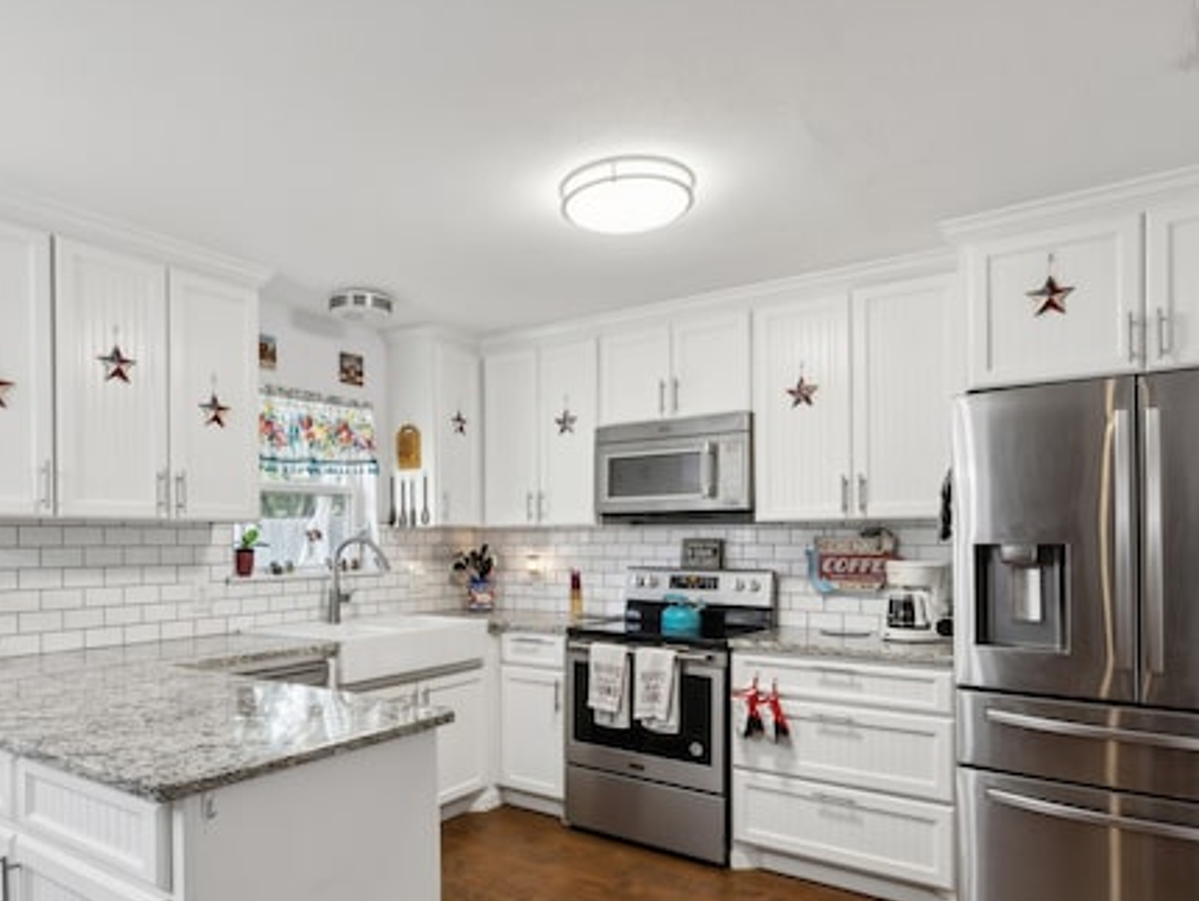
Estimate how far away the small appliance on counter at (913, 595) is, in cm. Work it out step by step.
Endpoints: (917, 559), (917, 642)
Real size ≈ 31.6 cm
Apparent size = 642 − 559 = 83 px
Focal length ≈ 850 px
Depth = focal length × real size / apparent size = 850 × 31.6 / 83 = 323.6 cm
